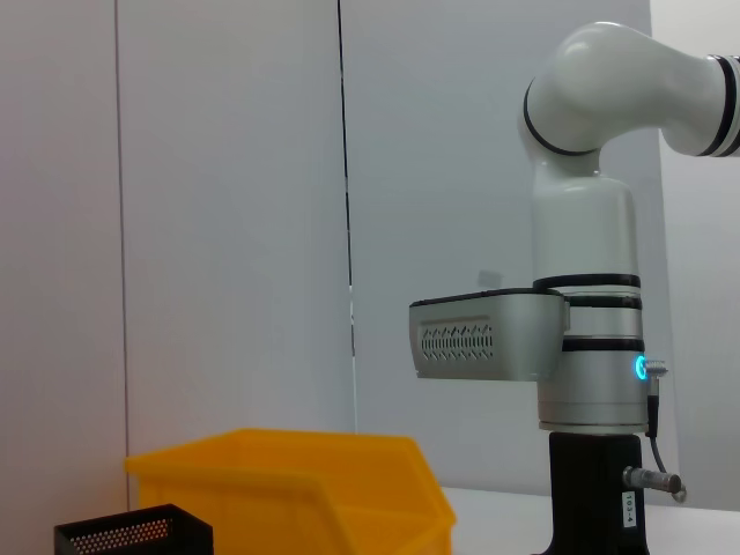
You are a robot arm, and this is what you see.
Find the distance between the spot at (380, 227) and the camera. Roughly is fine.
95 centimetres
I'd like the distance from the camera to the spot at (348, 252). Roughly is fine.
97 centimetres
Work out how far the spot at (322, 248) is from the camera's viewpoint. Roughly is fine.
91 centimetres
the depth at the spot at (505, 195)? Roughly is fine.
88 centimetres
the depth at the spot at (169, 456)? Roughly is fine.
57 centimetres
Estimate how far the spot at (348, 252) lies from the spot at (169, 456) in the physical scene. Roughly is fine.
46 centimetres
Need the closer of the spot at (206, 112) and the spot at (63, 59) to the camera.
the spot at (63, 59)
